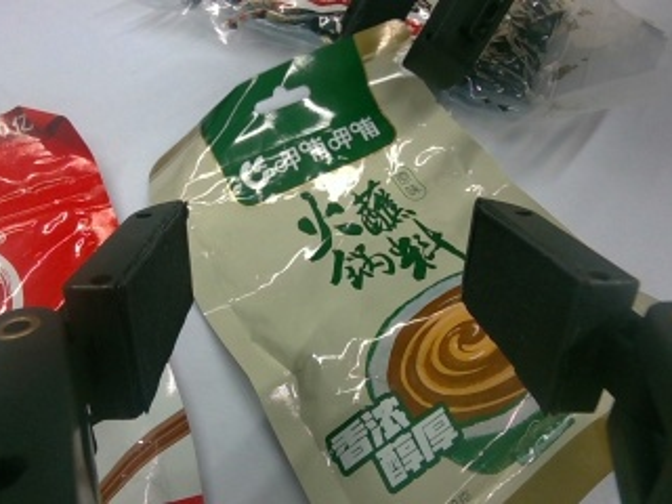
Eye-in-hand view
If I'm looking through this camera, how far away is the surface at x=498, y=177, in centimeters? The depth is 18.9 centimeters.
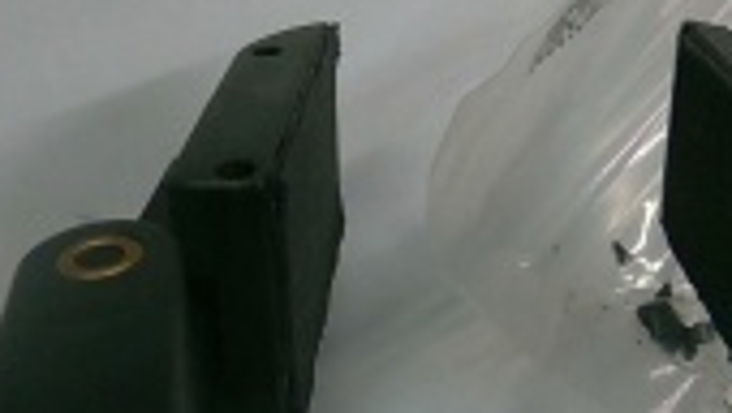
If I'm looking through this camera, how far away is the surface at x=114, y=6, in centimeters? The depth is 12.0 centimeters.
